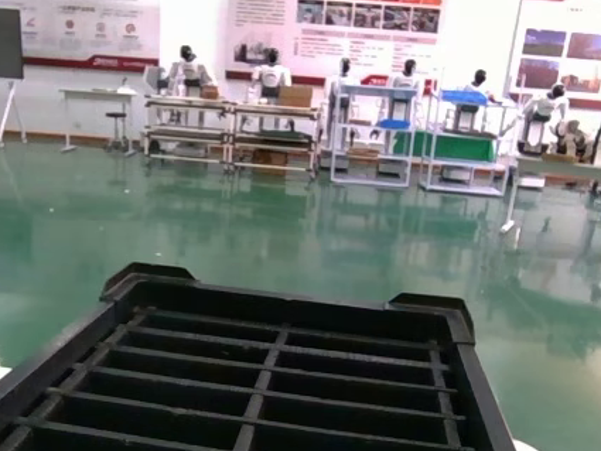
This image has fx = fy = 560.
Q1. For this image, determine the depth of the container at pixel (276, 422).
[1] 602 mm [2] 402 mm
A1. [2] 402 mm

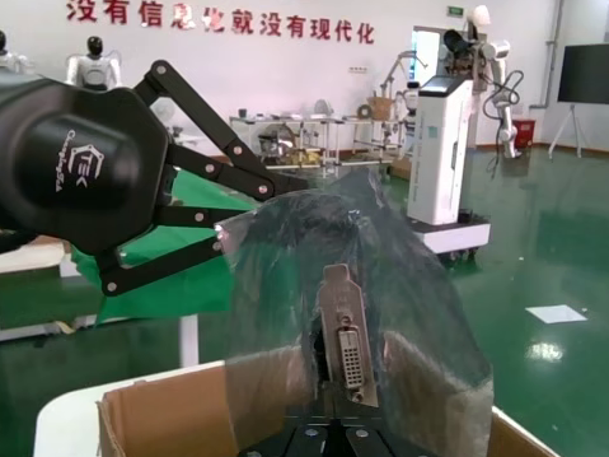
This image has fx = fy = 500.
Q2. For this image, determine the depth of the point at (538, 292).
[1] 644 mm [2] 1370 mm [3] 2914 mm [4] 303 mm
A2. [3] 2914 mm

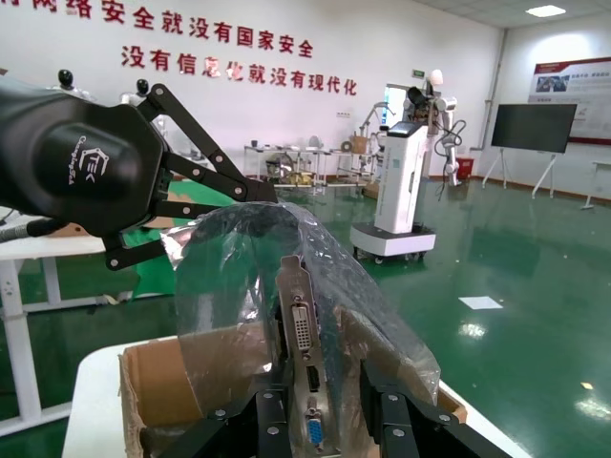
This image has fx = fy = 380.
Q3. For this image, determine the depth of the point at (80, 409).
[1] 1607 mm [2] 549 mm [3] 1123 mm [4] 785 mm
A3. [2] 549 mm

